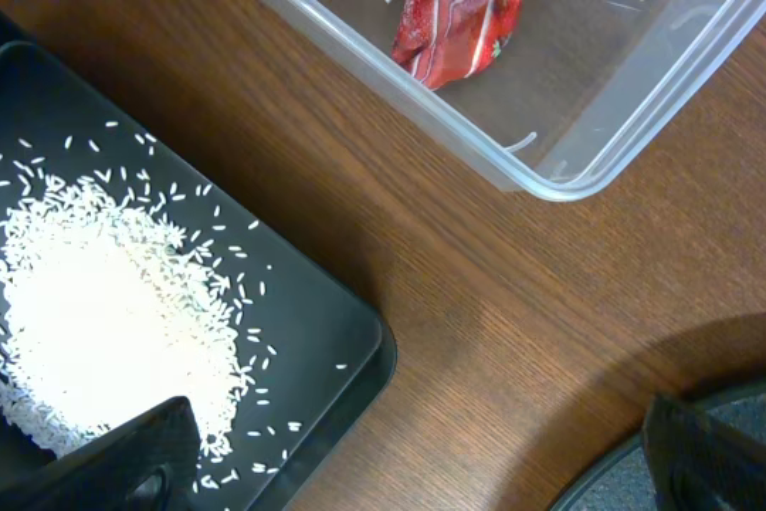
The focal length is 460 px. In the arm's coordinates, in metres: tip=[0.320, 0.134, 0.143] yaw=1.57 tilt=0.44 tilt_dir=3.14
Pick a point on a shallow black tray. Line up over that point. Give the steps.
Shallow black tray: at (33, 104)
Going straight down, the gripper lands at: (420, 314)
Gap right in the picture: about -0.201 m
Gap up in the picture: about 0.107 m
Picture right, in the arm's axes = (cos(yaw), sin(yaw)) = (cos(1.57), sin(1.57)) = (0.001, 1.000)
Picture up, in the arm's axes = (-sin(yaw), cos(yaw)) = (-1.000, 0.001)
Move = gap right * picture right + gap up * picture up = -0.201 * (0.001, 1.000) + 0.107 * (-1.000, 0.001) = (-0.107, -0.201) m
Target = tip + move = (0.320, 0.134) + (-0.107, -0.201) = (0.213, -0.067) m
Length of the move = sqrt((-0.107)^2 + (-0.201)^2) = 0.228 m
Lined up before moving (within 0.02 m)? 0.228 >= 0.02, so no
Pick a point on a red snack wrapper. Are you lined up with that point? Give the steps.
Red snack wrapper: at (453, 37)
Going straight down, the gripper lands at: (420, 314)
Gap right in the picture: about 0.014 m
Gap up in the picture: about 0.135 m
Picture right, in the arm's axes = (cos(yaw), sin(yaw)) = (cos(1.57), sin(1.57)) = (0.001, 1.000)
Picture up, in the arm's axes = (-sin(yaw), cos(yaw)) = (-1.000, 0.001)
Move = gap right * picture right + gap up * picture up = 0.014 * (0.001, 1.000) + 0.135 * (-1.000, 0.001) = (-0.135, 0.014) m
Target = tip + move = (0.320, 0.134) + (-0.135, 0.014) = (0.185, 0.148) m
Length of the move = sqrt((-0.135)^2 + 0.014^2) = 0.136 m
Lined up (within 0.02 m)? 0.136 >= 0.02, so no
